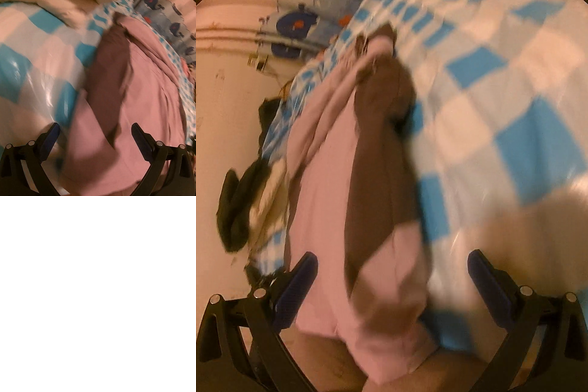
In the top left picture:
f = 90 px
[INFO] point column 39, row 144/point column 141, row 29 farther from lens: Point column 141, row 29
[INFO] point column 40, row 145 z-depth: 0.06 metres
[INFO] viewer distance to point column 157, row 47: 0.30 metres
[INFO] dist point column 39, row 144 to point column 141, row 29: 0.45 metres
